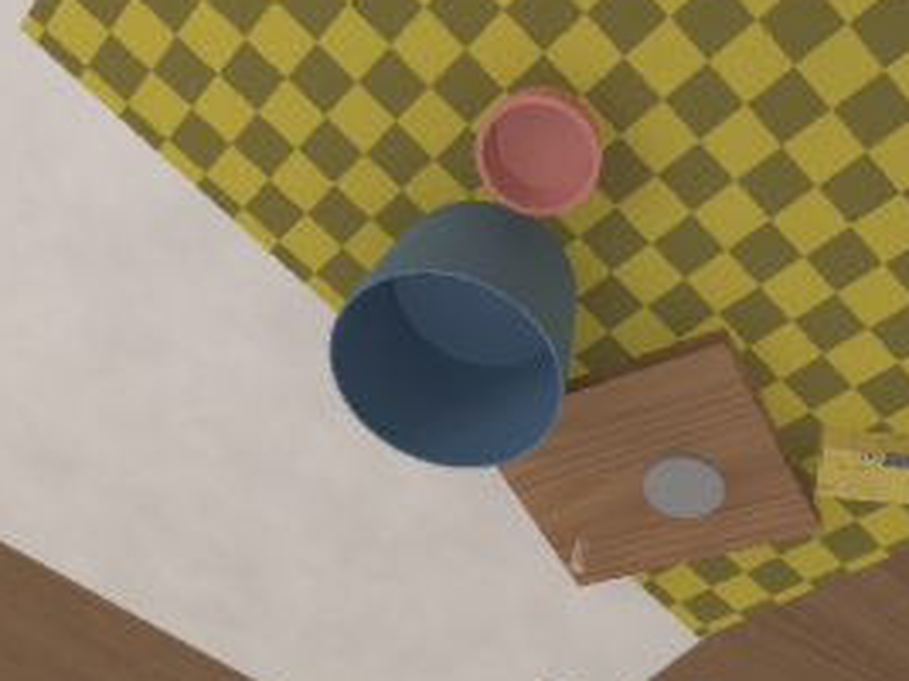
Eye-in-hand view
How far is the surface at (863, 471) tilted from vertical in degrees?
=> 89°
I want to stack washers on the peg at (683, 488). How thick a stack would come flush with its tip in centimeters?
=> 0.6 centimetres
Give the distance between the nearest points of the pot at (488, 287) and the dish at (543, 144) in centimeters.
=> 0.9 centimetres
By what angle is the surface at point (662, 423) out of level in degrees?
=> 0°
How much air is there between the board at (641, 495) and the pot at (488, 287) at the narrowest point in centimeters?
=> 2.0 centimetres
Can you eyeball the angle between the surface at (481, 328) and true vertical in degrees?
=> 90°
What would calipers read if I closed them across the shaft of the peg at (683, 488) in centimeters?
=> 4.6 centimetres
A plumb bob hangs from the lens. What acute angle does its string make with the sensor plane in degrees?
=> 53°
